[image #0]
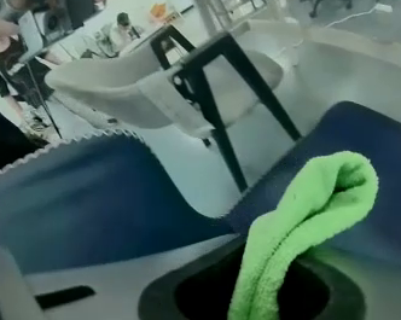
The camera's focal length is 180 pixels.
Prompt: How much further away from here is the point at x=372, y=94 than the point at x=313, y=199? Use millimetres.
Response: 523

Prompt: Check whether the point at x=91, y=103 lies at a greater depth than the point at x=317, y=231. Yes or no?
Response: Yes

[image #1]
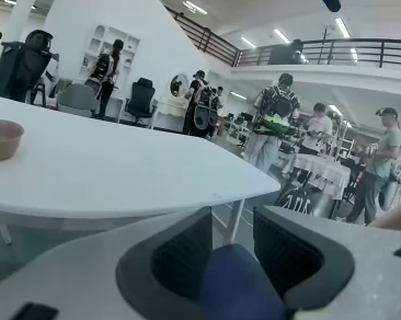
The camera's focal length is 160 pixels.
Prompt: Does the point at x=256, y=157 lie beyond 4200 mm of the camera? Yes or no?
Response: No

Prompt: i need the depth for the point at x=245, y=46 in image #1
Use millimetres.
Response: 4776

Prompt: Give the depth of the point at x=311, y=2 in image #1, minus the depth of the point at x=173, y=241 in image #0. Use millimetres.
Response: 2151

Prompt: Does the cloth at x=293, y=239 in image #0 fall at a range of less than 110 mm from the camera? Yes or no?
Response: Yes

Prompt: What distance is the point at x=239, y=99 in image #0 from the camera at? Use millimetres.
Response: 444

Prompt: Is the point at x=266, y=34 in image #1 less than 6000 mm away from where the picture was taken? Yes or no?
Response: Yes

